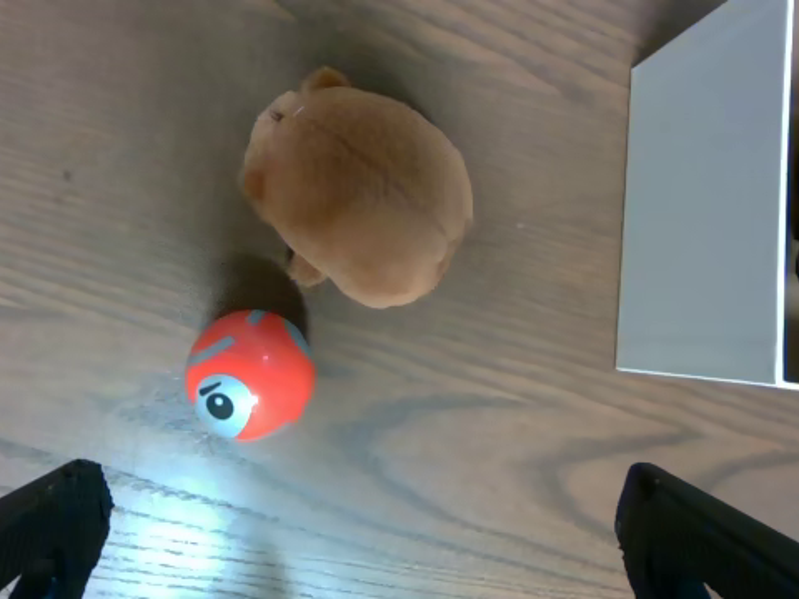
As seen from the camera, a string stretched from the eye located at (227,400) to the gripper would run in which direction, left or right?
Right
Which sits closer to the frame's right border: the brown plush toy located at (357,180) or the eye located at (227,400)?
The brown plush toy
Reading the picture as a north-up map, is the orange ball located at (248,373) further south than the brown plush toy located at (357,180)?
Yes
